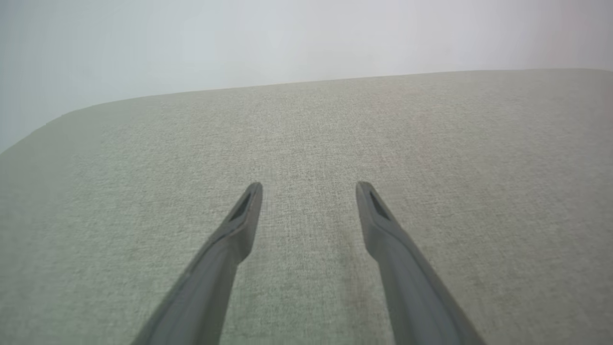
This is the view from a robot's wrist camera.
What is the Euclidean distance between the spot at [300, 125] and the spot at [505, 117], in cm? Tell me briefly.
Answer:
The Euclidean distance from the spot at [300, 125] to the spot at [505, 117] measures 21.1 centimeters.
Let me know the depth of the spot at [505, 117]. (in cm) Tell me briefly.
Answer:
From the lens, the spot at [505, 117] is about 22.9 centimeters away.
Is the spot at [495, 145] less than 50 centimeters from the camera?
Answer:
Yep
